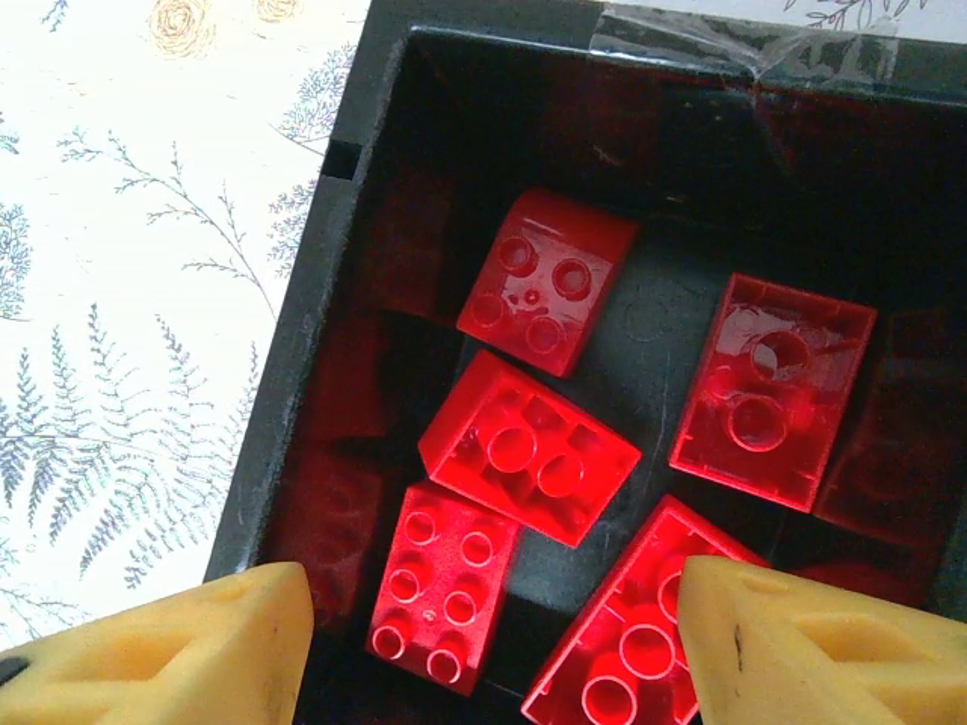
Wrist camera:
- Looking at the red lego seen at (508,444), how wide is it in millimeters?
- Somewhere near 32 mm.
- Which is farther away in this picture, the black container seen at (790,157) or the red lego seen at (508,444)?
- The red lego is further away.
